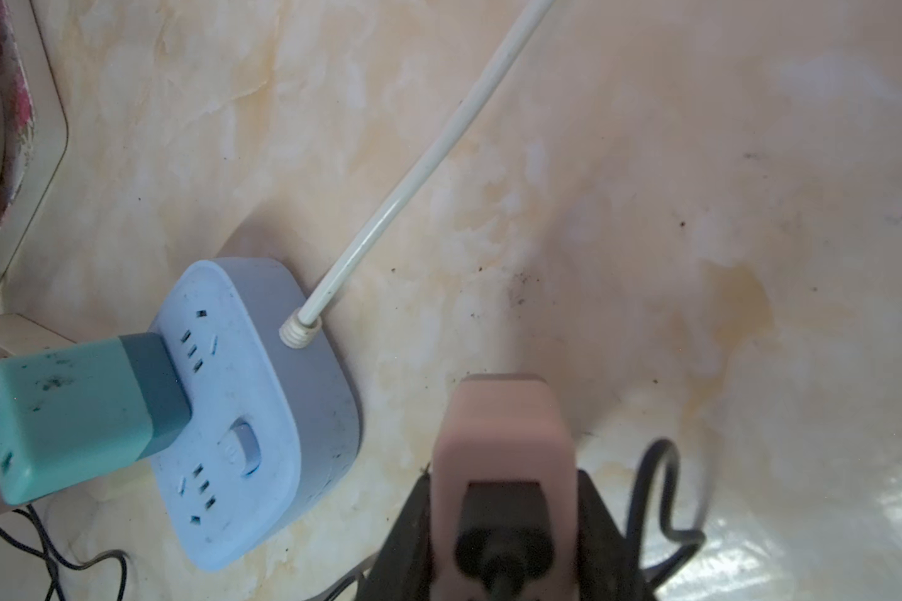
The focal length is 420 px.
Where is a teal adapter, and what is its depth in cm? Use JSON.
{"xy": [87, 407], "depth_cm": 14.6}
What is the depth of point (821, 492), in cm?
10.1
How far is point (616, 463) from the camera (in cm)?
12.3
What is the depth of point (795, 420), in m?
0.103
